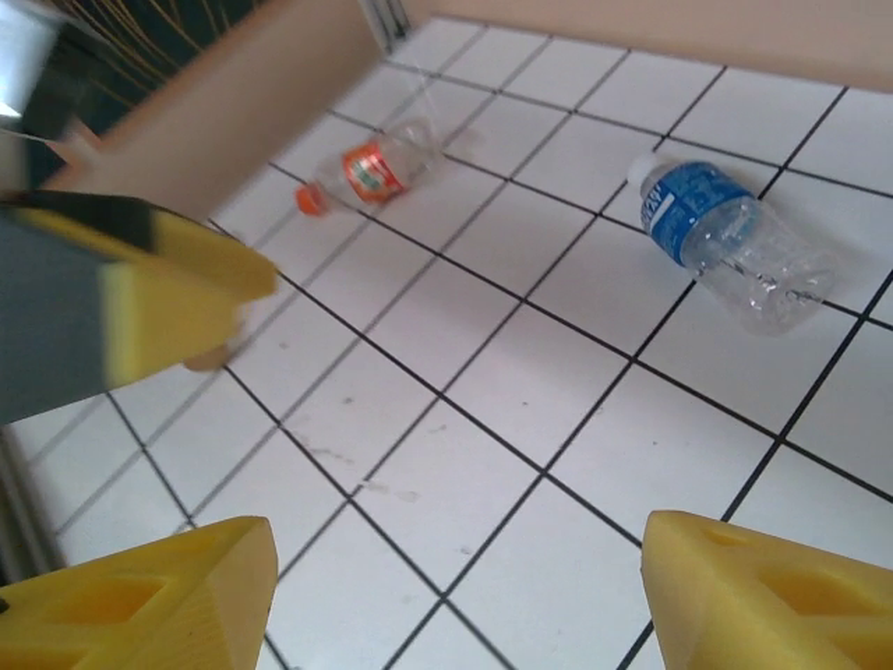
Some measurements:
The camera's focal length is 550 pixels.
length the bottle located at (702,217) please 0.160 m
